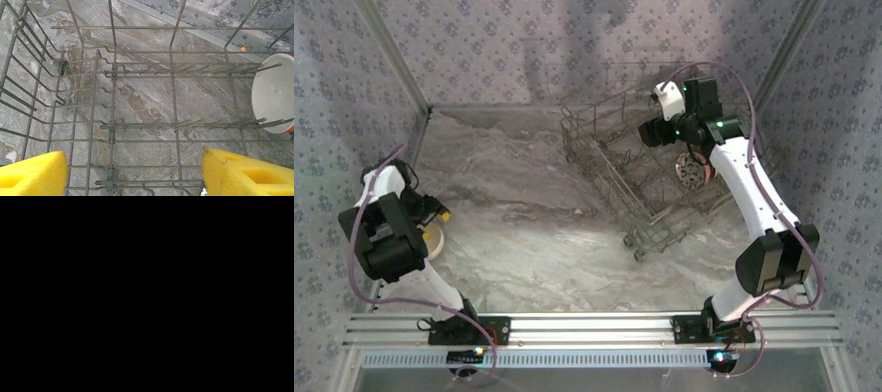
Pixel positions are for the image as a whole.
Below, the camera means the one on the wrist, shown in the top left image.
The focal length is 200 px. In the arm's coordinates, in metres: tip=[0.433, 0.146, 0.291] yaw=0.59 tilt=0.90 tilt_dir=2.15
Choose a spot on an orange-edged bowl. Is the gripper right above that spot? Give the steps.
Orange-edged bowl: pixel (274, 93)
Where the gripper would land: (131, 176)
Offset right in the image ≈ 0.230 m
Offset up in the image ≈ 0.115 m
Image right, in the arm's axes = (cos(yaw), sin(yaw)) = (cos(0.59), sin(0.59)) = (0.831, 0.556)
Image up, in the arm's axes = (-sin(yaw), cos(yaw)) = (-0.556, 0.831)
Move = offset right × image right + offset up × image up = 0.230 × (0.831, 0.556) + 0.115 × (-0.556, 0.831) = (0.127, 0.223) m
Goal = tip + move = (0.433, 0.146) + (0.127, 0.223) = (0.560, 0.369) m
Distance to move = √(0.127² + 0.223²) = 0.257 m
Lined up (within 0.02 m)? 0.257 ≥ 0.02, so no
